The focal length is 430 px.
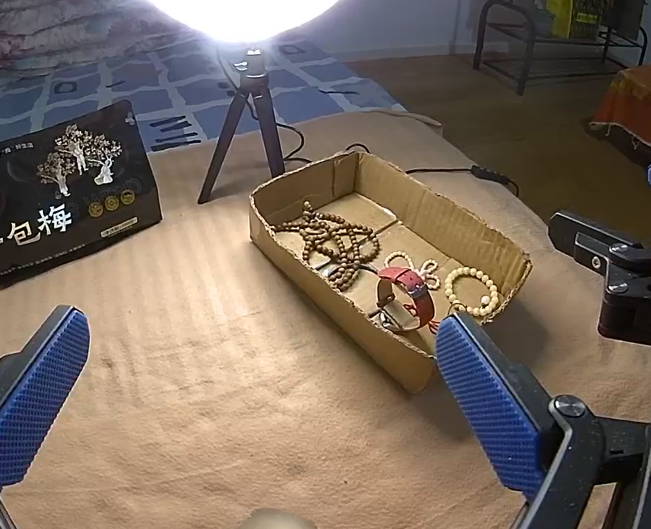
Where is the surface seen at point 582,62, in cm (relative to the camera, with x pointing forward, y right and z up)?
(224.4, 177.8, 121.4)

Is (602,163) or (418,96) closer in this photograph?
(602,163)

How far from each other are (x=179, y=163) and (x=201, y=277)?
0.228m

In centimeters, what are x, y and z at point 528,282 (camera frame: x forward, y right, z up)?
(45.3, 23.3, -2.8)

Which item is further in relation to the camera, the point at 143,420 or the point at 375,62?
the point at 375,62

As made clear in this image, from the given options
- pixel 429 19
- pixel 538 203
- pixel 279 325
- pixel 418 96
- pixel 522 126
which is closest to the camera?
pixel 279 325

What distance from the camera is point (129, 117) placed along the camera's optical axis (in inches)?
16.03

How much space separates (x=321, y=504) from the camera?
28.3 cm

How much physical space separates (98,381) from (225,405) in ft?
0.380

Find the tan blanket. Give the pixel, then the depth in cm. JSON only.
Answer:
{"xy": [188, 379], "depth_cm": 34.6}

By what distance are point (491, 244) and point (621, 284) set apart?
1.002 ft

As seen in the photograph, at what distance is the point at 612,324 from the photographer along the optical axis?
5.01 inches

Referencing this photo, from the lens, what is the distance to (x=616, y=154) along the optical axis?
4.611 feet

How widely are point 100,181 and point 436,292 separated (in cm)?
37.4

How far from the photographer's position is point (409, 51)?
6.449ft

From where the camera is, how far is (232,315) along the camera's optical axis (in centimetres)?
40.0

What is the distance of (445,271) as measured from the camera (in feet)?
1.465

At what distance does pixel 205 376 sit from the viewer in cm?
35.1
